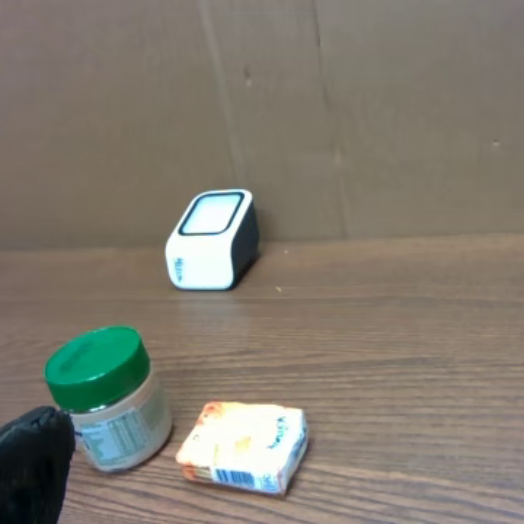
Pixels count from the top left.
> The distance from the gripper fingertips to the green-lidded jar is what? In inches, please. Leave out the unit.
10.0
